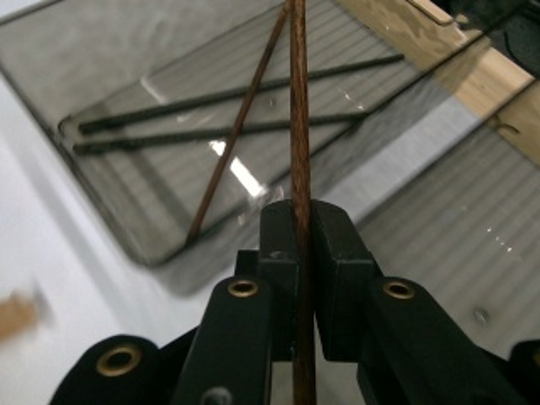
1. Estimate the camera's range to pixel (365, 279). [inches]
about 2.8 inches
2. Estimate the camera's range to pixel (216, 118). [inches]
about 9.9 inches
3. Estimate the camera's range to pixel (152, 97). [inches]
about 10.2 inches
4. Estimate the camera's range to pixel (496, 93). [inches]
about 10.5 inches
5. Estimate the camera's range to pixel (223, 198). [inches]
about 9.0 inches
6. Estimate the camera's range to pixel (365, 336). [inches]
about 2.8 inches
